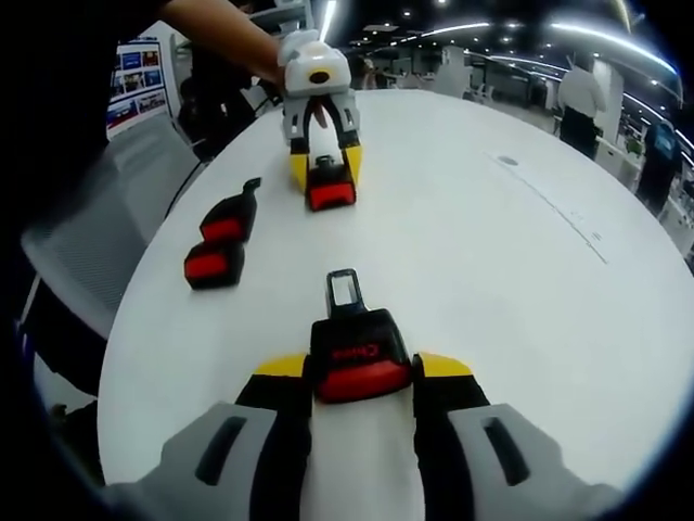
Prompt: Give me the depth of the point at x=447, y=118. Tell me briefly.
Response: It's about 0.605 m away.

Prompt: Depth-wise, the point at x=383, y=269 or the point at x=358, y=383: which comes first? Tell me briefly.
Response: The point at x=358, y=383, it seems.

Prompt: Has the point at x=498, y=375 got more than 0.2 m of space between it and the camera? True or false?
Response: False.

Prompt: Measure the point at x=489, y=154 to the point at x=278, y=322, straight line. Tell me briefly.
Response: Roughly 0.469 m in a straight line.

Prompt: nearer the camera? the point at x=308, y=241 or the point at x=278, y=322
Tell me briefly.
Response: The point at x=278, y=322 sits closer.

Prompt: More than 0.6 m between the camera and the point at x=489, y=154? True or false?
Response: False.

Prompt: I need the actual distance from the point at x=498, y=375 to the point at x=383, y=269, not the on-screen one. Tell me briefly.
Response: Roughly 0.123 m in a straight line.

